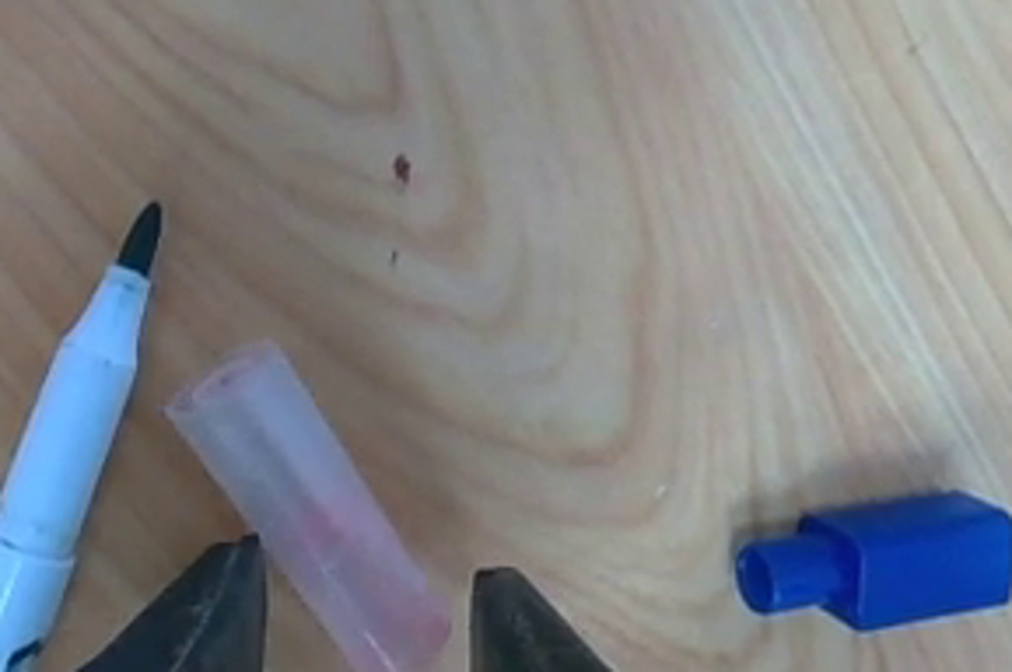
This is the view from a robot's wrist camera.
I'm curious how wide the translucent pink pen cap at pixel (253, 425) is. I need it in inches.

0.5 in

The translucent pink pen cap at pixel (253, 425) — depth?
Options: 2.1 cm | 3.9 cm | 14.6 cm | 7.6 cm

14.6 cm

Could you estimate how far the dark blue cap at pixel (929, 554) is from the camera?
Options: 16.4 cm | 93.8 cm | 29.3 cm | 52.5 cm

16.4 cm

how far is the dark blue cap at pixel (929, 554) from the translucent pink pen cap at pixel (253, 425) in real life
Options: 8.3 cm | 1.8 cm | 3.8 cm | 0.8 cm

8.3 cm

